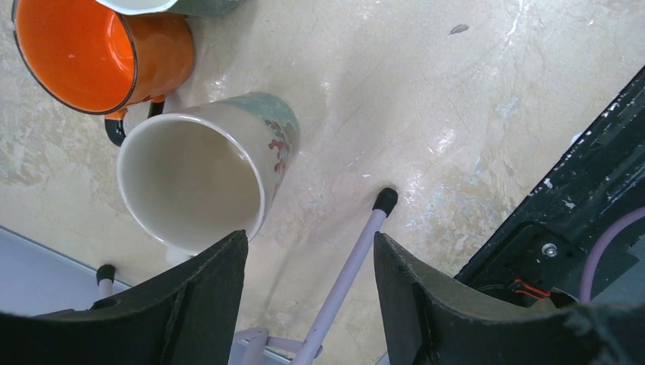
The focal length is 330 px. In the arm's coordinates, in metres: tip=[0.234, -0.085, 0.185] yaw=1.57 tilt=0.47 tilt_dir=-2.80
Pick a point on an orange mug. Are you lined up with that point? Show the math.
Orange mug: at (84, 46)
Going straight down, the gripper lands at: (349, 139)
Gap right in the picture ≈ -0.216 m
Gap up in the picture ≈ 0.080 m
Picture right, in the arm's axes = (cos(yaw), sin(yaw)) = (cos(1.57), sin(1.57)) = (0.001, 1.000)
Picture up, in the arm's axes = (-sin(yaw), cos(yaw)) = (-1.000, 0.001)
Move = gap right × picture right + gap up × picture up = -0.216 × (0.001, 1.000) + 0.080 × (-1.000, 0.001) = (-0.080, -0.216) m
Target = tip + move = (0.234, -0.085) + (-0.080, -0.216) = (0.154, -0.301) m
Distance to move = √((-0.080)² + (-0.216)²) = 0.230 m
Lined up (within 0.02 m)? 0.230 ≥ 0.02, so no
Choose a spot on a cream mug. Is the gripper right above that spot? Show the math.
Cream mug: at (194, 182)
Going straight down, the gripper lands at: (349, 139)
Gap right in the picture ≈ -0.106 m
Gap up in the picture ≈ -0.014 m
Picture right, in the arm's axes = (cos(yaw), sin(yaw)) = (cos(1.57), sin(1.57)) = (0.001, 1.000)
Picture up, in the arm's axes = (-sin(yaw), cos(yaw)) = (-1.000, 0.001)
Move = gap right × picture right + gap up × picture up = -0.106 × (0.001, 1.000) + (-0.014) × (-1.000, 0.001) = (0.014, -0.106) m
Target = tip + move = (0.234, -0.085) + (0.014, -0.106) = (0.248, -0.191) m
Distance to move = √(0.014² + (-0.106)²) = 0.107 m
Lined up (within 0.02 m)? 0.107 ≥ 0.02, so no
